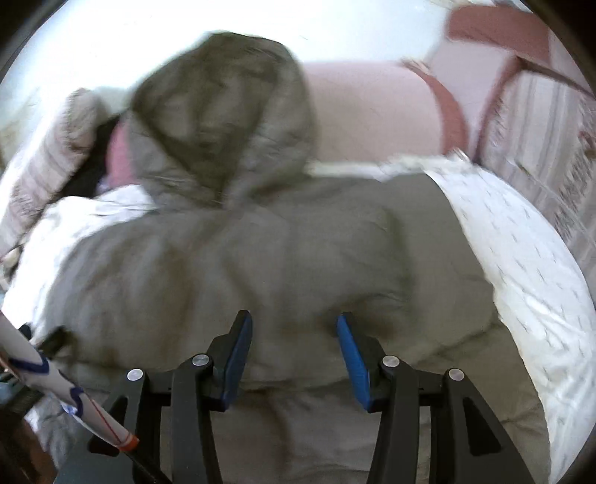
Q1. Work out how far the surface at (167, 169) is from the camera's viewpoint. (in centimeters) Digits only.
A1. 26.4

Q2. From where this photo was taken, how far away is the surface at (335, 383)? (in centimeters) Digits only.
A2. 12.7

Q3. What is the distance between the camera and the surface at (398, 210)? (in centimeters) Digits only.
A3. 19.4

Q4. Quick one: the surface at (240, 323) or the surface at (486, 287), which is farther out from the camera?
A4. surface at (486, 287)

Q5. Looking at this photo, what's the depth of the surface at (323, 82)? (in centimeters) Digits only.
A5. 33.0

